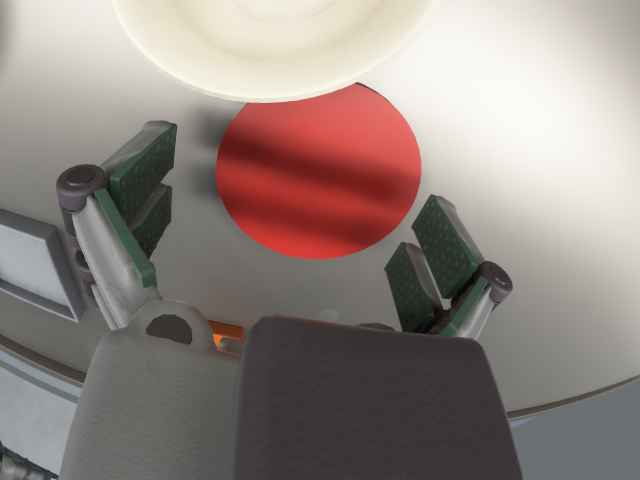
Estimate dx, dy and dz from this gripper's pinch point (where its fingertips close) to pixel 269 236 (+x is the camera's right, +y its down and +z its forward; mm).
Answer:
(-17, 14, 35)

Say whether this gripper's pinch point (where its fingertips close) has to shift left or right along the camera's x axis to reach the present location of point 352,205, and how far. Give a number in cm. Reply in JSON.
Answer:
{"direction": "right", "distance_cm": 2.8}

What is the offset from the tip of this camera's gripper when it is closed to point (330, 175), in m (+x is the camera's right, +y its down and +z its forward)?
(0.016, -0.016, 0.012)

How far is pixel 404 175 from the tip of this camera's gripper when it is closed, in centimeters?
5.7

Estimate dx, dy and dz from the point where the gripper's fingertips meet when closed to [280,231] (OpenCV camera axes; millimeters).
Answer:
(-11, 11, 33)

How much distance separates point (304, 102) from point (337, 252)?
8.9 centimetres

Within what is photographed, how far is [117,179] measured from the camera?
0.07 metres

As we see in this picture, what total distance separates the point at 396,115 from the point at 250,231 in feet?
0.32

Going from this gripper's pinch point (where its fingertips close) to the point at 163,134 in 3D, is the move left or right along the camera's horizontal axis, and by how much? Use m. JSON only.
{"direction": "left", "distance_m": 0.046}

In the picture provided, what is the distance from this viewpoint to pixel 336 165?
143 mm

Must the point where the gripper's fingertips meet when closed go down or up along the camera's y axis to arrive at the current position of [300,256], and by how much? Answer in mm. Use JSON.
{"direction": "down", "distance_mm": 25}

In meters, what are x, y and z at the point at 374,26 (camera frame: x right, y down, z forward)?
(0.018, -0.069, 0.081)

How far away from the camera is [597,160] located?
144 mm

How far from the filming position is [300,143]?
13.5cm

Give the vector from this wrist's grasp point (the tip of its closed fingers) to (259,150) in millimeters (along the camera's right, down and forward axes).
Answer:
(-17, -26, 2)

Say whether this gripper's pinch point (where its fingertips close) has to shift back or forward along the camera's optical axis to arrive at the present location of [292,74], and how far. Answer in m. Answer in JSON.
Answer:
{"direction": "back", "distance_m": 0.050}

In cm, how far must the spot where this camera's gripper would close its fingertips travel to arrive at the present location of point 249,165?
3.1

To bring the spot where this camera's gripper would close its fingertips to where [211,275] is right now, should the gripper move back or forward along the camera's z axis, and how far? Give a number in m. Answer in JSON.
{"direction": "forward", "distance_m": 0.067}

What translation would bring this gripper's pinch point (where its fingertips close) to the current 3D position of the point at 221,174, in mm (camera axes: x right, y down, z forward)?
(-38, -17, 9)

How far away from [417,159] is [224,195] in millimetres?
99
